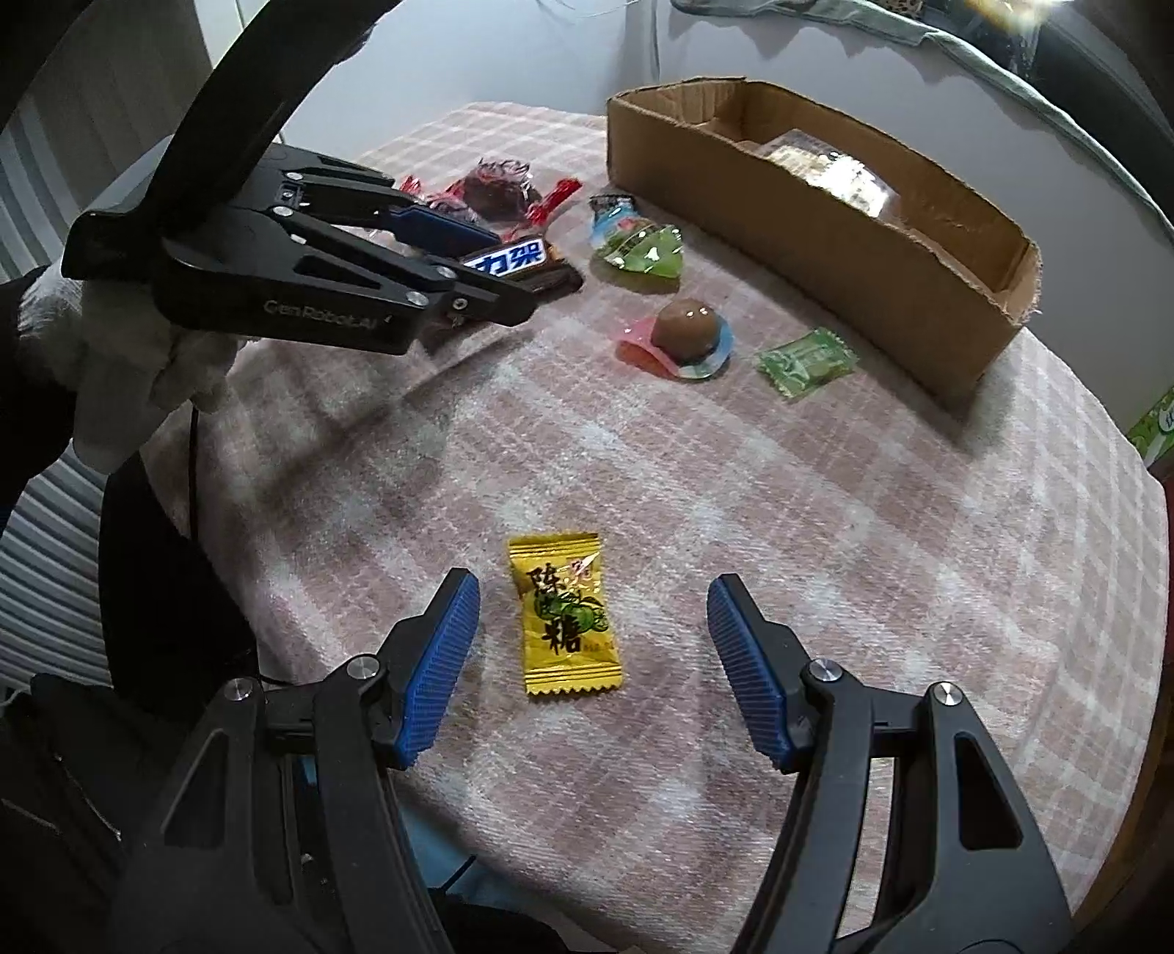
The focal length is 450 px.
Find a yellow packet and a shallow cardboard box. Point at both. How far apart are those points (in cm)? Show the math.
Yellow packet: pixel (569, 643), depth ≈ 12.2 cm
Shallow cardboard box: pixel (939, 289), depth ≈ 13.4 cm
Gap in the image plane ≈ 19.4 cm
Depth gap = 13.4 - 12.2 = 1.2 cm
Distance = sqrt(gap in the image plane^2 + depth gap^2) = sqrt(19.4^2 + 1.2^2) = 19.4 cm
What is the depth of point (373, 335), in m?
0.116
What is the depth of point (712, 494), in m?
0.151
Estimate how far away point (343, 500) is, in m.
0.153
